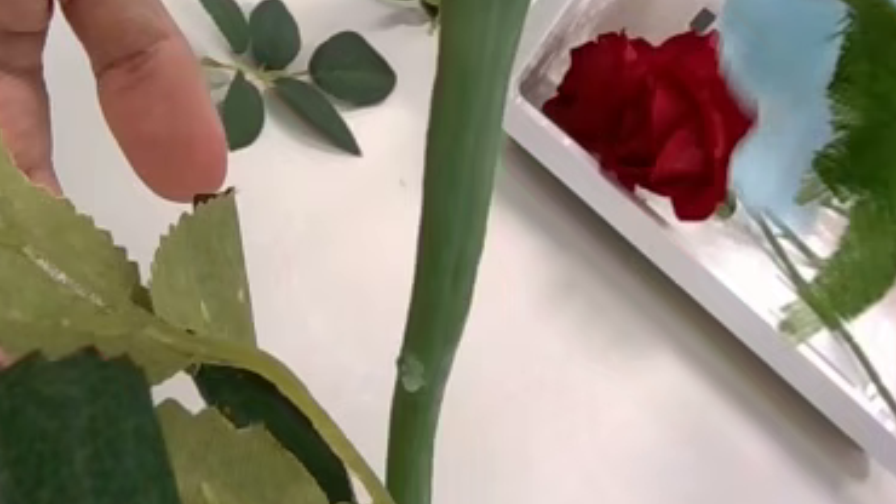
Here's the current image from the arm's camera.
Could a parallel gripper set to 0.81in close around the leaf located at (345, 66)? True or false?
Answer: false
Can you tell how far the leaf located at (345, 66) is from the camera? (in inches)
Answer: 21.5in
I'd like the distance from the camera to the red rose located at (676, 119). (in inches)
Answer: 21.0in
